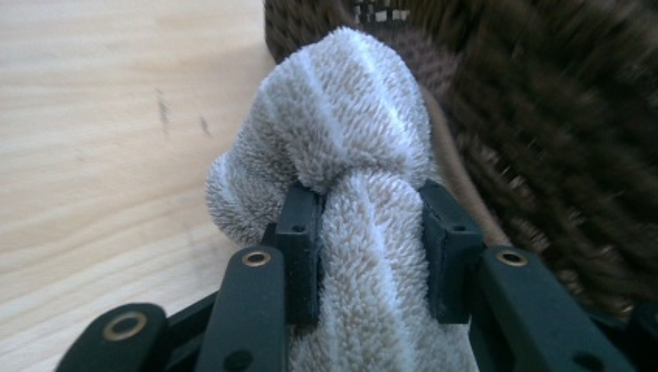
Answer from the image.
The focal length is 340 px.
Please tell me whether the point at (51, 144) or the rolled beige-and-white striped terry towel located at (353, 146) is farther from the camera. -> The point at (51, 144)
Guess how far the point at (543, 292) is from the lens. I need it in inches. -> 2.4 in
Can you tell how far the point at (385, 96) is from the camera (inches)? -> 3.5 in
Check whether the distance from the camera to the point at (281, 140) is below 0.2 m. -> Yes
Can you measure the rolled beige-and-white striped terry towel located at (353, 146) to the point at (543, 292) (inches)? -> 2.0 in
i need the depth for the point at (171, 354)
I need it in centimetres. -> 6.3 cm
